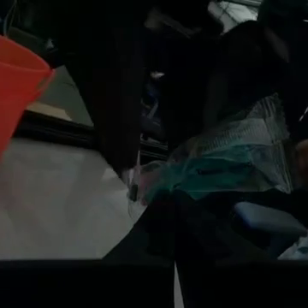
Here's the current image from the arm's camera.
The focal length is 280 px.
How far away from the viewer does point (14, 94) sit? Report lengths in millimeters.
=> 229 mm, roughly.
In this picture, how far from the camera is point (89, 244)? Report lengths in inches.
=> 10.1 in or so.
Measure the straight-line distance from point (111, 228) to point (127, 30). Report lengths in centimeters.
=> Best guess: 22.5 cm.
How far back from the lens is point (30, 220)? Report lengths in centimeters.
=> Close to 24.7 cm.
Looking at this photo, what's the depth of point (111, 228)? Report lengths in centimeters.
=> About 29.3 cm.
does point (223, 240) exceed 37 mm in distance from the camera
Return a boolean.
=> True
